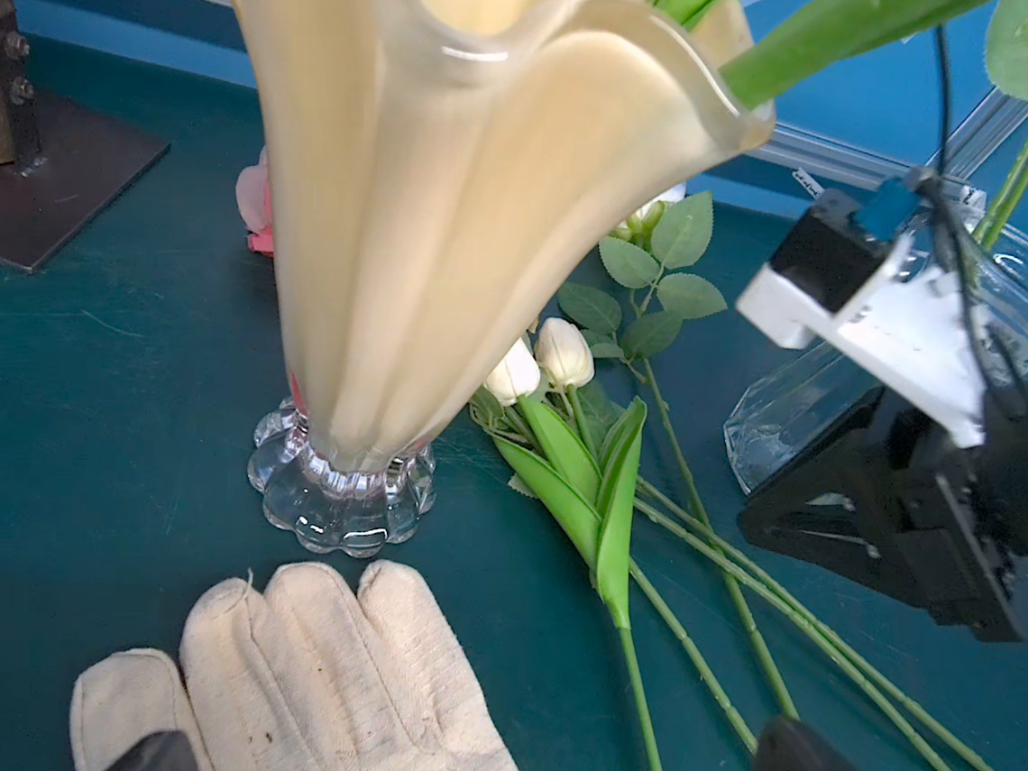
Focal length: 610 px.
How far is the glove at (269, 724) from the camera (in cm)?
21.1
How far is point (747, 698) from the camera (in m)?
0.298
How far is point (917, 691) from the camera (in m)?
0.337
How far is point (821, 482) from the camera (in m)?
0.242
